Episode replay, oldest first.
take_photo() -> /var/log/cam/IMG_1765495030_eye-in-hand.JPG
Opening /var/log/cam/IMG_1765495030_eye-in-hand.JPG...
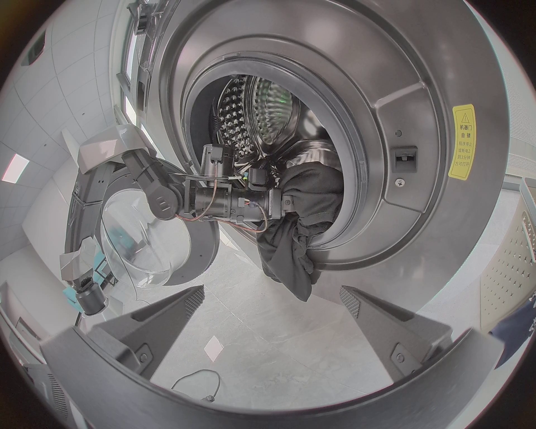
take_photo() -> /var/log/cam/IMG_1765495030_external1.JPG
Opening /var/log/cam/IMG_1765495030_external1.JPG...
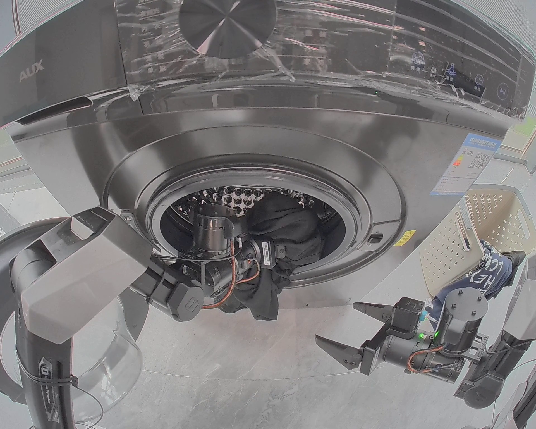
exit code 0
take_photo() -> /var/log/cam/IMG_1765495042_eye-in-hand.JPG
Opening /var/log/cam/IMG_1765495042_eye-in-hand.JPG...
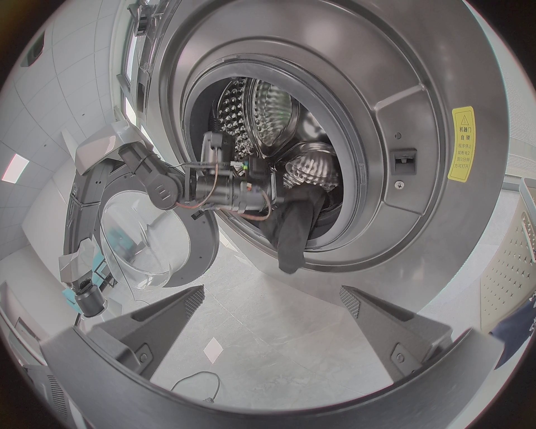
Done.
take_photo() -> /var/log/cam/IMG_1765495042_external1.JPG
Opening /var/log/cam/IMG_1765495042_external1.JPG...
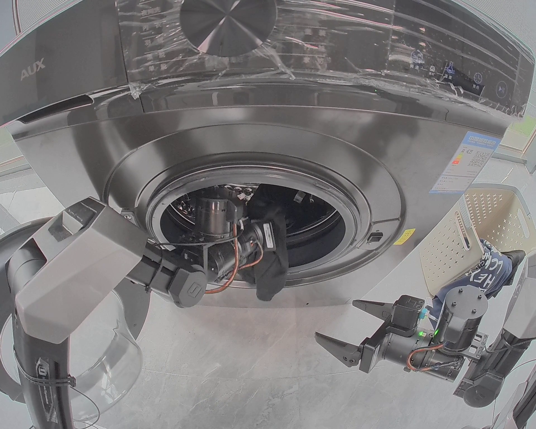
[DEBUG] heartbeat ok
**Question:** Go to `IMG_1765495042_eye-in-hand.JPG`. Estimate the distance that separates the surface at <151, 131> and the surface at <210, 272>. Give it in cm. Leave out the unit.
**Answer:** 79.3

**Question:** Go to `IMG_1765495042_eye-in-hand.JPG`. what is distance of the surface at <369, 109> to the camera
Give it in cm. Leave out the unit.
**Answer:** 7.8

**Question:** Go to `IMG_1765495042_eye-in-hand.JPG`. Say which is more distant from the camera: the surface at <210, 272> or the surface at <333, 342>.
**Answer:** surface at <210, 272>

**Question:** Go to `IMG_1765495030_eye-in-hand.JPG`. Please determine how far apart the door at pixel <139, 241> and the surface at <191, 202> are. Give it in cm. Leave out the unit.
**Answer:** 23.7

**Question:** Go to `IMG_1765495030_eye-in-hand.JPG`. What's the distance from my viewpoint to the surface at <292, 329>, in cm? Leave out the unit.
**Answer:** 40.8

